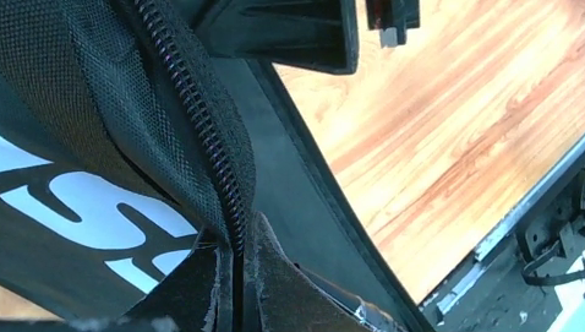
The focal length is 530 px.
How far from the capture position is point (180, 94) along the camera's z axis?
10.0cm

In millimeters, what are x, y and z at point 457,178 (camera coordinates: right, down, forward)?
(121, 9, 405)

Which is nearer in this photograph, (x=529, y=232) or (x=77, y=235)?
(x=77, y=235)

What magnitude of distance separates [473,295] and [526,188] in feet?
0.349

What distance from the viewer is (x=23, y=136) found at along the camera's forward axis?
0.204 metres

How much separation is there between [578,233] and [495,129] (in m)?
0.139

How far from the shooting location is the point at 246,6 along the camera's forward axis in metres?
0.215

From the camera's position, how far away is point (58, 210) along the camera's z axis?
22.4 cm

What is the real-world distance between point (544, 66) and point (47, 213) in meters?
0.413

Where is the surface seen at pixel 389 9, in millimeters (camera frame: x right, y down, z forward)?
(37, -60, 206)

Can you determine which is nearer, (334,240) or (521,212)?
(334,240)

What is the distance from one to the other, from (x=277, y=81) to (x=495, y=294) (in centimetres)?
26.7

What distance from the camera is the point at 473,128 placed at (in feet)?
1.354

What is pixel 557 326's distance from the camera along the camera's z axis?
1.601 ft

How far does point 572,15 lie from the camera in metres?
0.488

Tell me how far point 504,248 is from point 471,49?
0.525 ft

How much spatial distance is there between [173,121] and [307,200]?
0.658 feet

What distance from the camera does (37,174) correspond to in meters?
0.214

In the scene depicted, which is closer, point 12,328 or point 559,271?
point 12,328

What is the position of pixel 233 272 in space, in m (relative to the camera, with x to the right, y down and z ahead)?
(-0.012, 0.020, 0.101)

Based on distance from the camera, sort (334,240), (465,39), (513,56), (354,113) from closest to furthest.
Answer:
1. (334,240)
2. (354,113)
3. (465,39)
4. (513,56)

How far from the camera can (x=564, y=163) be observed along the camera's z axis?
490 millimetres

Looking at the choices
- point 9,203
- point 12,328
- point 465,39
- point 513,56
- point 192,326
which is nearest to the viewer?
point 12,328
